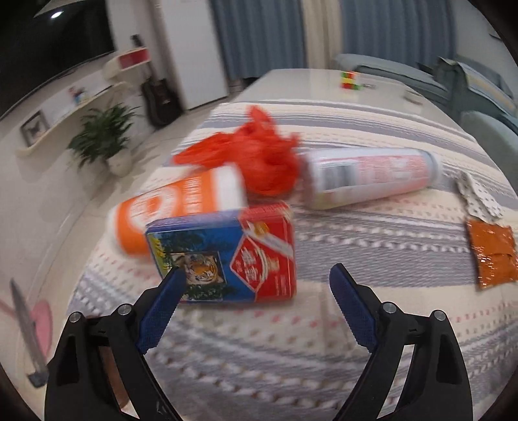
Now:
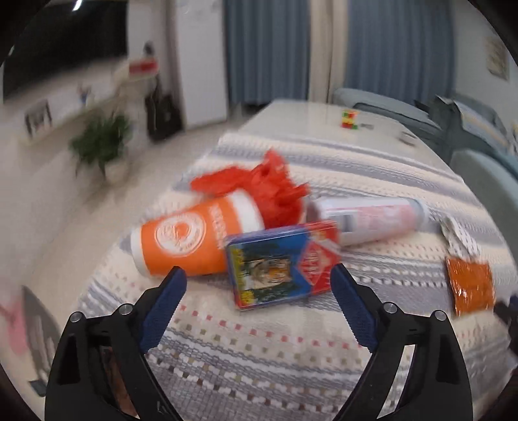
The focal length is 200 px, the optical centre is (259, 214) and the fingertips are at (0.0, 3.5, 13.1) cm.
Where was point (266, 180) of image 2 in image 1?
[251, 138]
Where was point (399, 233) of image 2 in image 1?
[410, 189]
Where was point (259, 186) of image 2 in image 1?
[243, 146]
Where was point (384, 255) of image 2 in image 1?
[395, 214]
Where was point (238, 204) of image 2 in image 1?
[219, 170]
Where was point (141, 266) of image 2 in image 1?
[117, 245]
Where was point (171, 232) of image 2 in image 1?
[142, 208]
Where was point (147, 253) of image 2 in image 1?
[122, 232]
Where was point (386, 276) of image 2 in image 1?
[398, 239]
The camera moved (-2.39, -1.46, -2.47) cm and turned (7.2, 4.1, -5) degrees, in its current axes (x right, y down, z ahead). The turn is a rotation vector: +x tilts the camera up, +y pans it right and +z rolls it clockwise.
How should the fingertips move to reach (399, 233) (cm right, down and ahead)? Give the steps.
Same point in image 1: (410, 189)
Lens distortion: too large to triangulate
Depth ≈ 19.9 cm
Right of the camera ≈ 17.0 cm
Down from the camera ≈ 2.2 cm
Offset = (right, down, depth) - fingertips = (17.0, 2.2, 19.9) - (0.0, 3.5, 13.1) = (17.0, -1.3, 6.8) cm
Between the fingers? no
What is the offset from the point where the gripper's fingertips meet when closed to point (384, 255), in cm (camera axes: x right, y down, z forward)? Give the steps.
Same point in image 1: (395, 214)
Lens distortion: too large to triangulate
Depth ≈ 19.5 cm
Right of the camera ≈ 14.5 cm
Down from the camera ≈ 4.7 cm
Offset = (right, down, depth) - fingertips = (14.5, 4.7, 19.5) - (0.0, 3.5, 13.1) = (14.5, 1.2, 6.4) cm
Between the fingers? no
